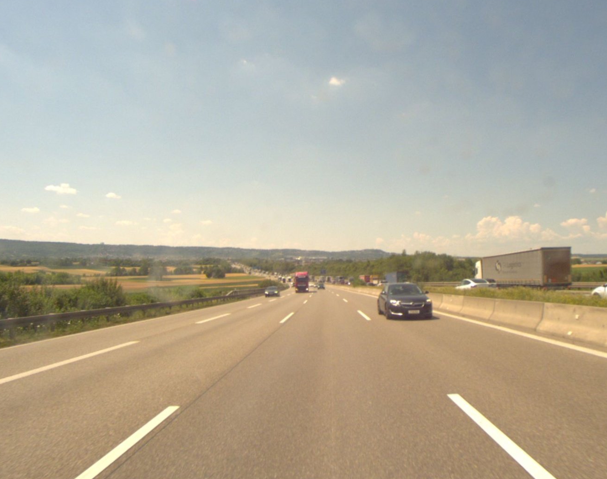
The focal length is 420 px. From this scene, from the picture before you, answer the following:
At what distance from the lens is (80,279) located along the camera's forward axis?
1137 inches

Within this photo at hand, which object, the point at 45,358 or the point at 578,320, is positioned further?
the point at 45,358

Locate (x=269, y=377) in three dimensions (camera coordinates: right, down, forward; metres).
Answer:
(-0.59, 2.51, 7.47)

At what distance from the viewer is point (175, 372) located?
835 cm

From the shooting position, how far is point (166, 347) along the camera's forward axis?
39.3 ft

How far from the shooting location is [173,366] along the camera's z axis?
9133mm

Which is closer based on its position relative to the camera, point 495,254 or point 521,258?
point 521,258

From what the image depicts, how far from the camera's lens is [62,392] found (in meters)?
7.13

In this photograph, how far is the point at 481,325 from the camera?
45.9 feet

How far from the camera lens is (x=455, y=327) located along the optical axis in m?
13.8

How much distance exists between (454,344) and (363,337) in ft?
9.04

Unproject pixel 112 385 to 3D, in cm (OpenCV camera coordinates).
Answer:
(-334, 259, 743)

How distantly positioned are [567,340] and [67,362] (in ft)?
39.1

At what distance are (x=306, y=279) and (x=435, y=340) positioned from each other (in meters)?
69.0

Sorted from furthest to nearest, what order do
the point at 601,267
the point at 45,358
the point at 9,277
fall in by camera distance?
the point at 601,267
the point at 9,277
the point at 45,358

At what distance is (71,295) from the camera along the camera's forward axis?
23611mm

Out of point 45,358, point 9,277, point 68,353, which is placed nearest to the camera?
point 45,358

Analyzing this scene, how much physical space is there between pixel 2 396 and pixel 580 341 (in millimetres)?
11538

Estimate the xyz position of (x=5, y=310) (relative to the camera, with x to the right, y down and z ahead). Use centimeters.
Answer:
(-1184, 294, 1762)

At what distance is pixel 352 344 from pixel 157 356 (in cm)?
489

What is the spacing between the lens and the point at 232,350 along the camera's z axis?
10798mm

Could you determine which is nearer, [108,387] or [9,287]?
[108,387]

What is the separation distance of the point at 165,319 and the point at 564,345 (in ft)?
62.5
